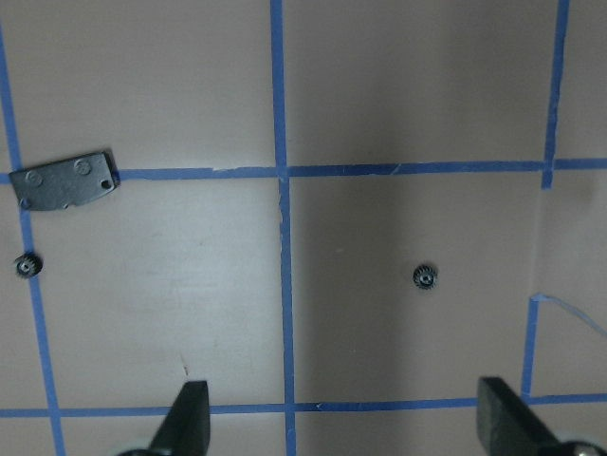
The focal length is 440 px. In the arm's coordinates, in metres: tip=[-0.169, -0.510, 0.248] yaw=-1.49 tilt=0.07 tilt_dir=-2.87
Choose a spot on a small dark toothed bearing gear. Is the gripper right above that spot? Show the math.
Small dark toothed bearing gear: pixel (424, 275)
Where the gripper would land: (316, 240)
Offset right in the image ~ 0.101 m
Offset up in the image ~ -0.035 m
Image right, in the arm's axes = (cos(yaw), sin(yaw)) = (cos(-1.49), sin(-1.49)) = (0.081, -0.997)
Image up, in the arm's axes = (-sin(yaw), cos(yaw)) = (0.997, 0.081)
Move = offset right * image right + offset up * image up = 0.101 * (0.081, -0.997) + (-0.035) * (0.997, 0.081) = (-0.027, -0.104) m
Goal = tip + move = (-0.169, -0.510) + (-0.027, -0.104) = (-0.196, -0.614) m
Length of the move = sqrt((-0.027)**2 + (-0.104)**2) = 0.107 m
Lined up (within 0.02 m)? 0.107 >= 0.02, so no
